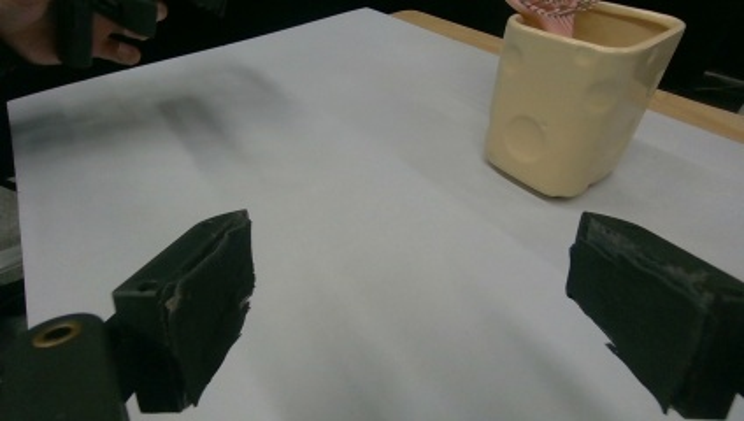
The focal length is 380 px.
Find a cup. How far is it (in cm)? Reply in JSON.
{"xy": [578, 83], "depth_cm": 21.4}
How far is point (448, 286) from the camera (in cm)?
22.4
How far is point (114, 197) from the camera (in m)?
0.297
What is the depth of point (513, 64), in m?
0.242
